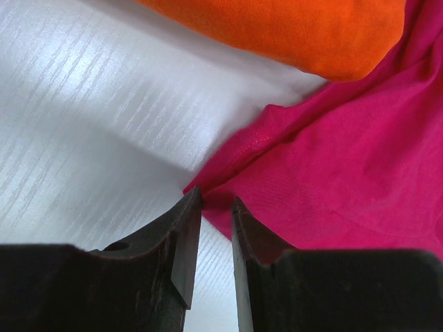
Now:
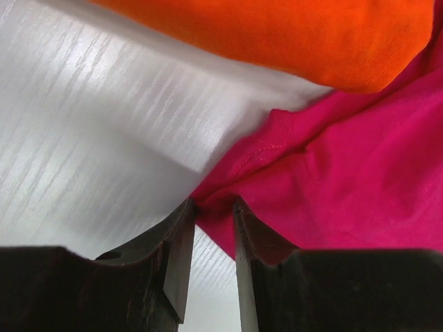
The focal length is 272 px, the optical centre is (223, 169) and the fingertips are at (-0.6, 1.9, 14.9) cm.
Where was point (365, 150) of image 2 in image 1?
[350, 136]
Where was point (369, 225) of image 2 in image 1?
[354, 204]
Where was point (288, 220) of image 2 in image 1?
[283, 203]
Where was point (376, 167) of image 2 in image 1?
[359, 152]
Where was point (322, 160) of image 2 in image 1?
[312, 147]
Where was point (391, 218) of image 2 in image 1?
[372, 197]
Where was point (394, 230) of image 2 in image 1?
[375, 209]
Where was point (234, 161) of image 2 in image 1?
[232, 152]
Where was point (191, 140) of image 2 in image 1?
[185, 141]
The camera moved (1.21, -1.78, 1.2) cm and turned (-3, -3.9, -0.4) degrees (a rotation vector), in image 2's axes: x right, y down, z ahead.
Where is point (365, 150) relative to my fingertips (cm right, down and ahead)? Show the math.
Match in image 1: (350, 136)
Lens distortion: small
Without the rotation = (350, 136) rotated by (3, 3.9, 0.4) degrees = (375, 121)
Disparity in y = 121 − 150 = -29 px
Pixels from centre = 121 − 169 = -48 px
Depth = (focal length × move down − pixels from centre × move ahead) ÷ disparity = (272 × (-1.78) − (-48) × 1.2) ÷ (-29) = (-484.16 − (-57.6)) ÷ (-29) = -426.56 ÷ (-29) = 14.7 cm
Right of the camera = (x − centre x) × depth ÷ focal length = (365 − 223) × 14.7 ÷ 272 = 7.7 cm
Down from the camera = (y − centre y) × depth ÷ focal length = (150 − 169) × 14.7 ÷ 272 = -1.0 cm
Offset = (right, down, depth) − fingertips = (7.7, -1.0, 14.7) − (-0.6, 1.9, 14.9) = (8.3, -2.9, -0.2) cm
Between the fingers? no
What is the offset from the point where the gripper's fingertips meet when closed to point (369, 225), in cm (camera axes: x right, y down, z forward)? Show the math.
Match in image 1: (354, 204)
Lens distortion: small
Without the rotation = (354, 204) rotated by (3, 3.9, 0.4) degrees = (377, 192)
Disparity in y = 192 − 225 = -33 px
Pixels from centre = 192 − 169 = 23 px
Depth = (focal length × move down − pixels from centre × move ahead) ÷ disparity = (272 × (-1.78) − 23 × 1.2) ÷ (-33) = (-484.16 − 27.6) ÷ (-33) = -511.76 ÷ (-33) = 15.5 cm
Right of the camera ≈ 8.5 cm
Down from the camera ≈ 3.3 cm
Offset = (right, down, depth) − fingertips = (8.5, 3.3, 15.5) − (-0.6, 1.9, 14.9) = (9.1, 1.4, 0.6) cm
Between the fingers? no
